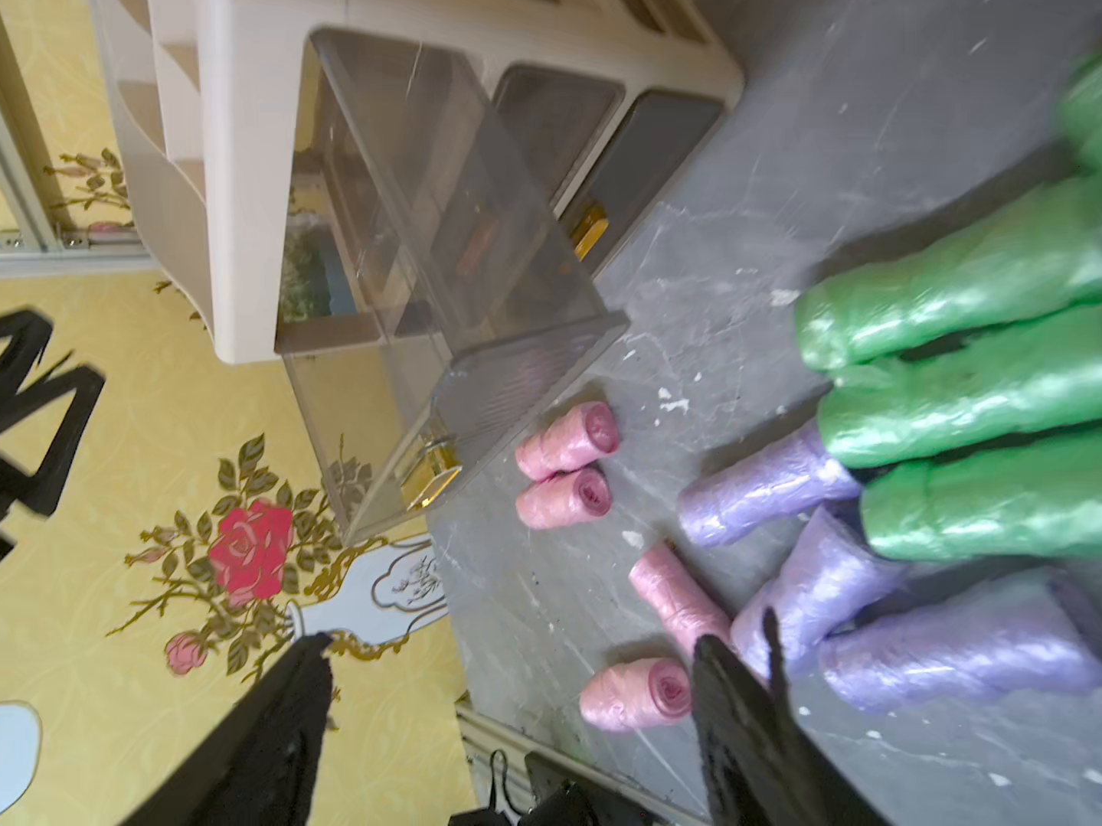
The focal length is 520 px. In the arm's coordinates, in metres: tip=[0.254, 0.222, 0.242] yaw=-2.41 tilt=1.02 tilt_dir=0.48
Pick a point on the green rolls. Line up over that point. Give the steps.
Green rolls: at (986, 392)
Where the gripper would land: (943, 436)
Gap right in the image ≈ 0.010 m
Gap up in the image ≈ 0.020 m
Image right, in the arm's axes = (cos(yaw), sin(yaw)) = (cos(-2.41), sin(-2.41)) = (-0.744, -0.668)
Image up, in the arm's axes = (-sin(yaw), cos(yaw)) = (0.668, -0.744)
Move = gap right * image right + gap up * image up = 0.010 * (-0.744, -0.668) + 0.020 * (0.668, -0.744) = (0.006, -0.022) m
Target = tip + move = (0.254, 0.222) + (0.006, -0.022) = (0.260, 0.200) m
Distance to move = sqrt(0.006^2 + (-0.022)^2) = 0.023 m
Lined up to begin with (within 0.02 m)? 0.023 >= 0.02, so no
